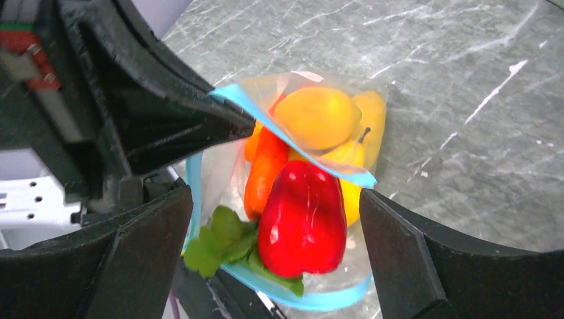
Gripper aimed at the food at 302,222, within 4 centimetres?
(A) Yes (B) No
B
Should the end effector go left or right so it's aligned with the yellow lemon at 318,113?
(A) left (B) right
B
Is the yellow lemon at 318,113 still farther away than 20 centimetres along the line the tool tip is pointing?
(A) Yes (B) No
B
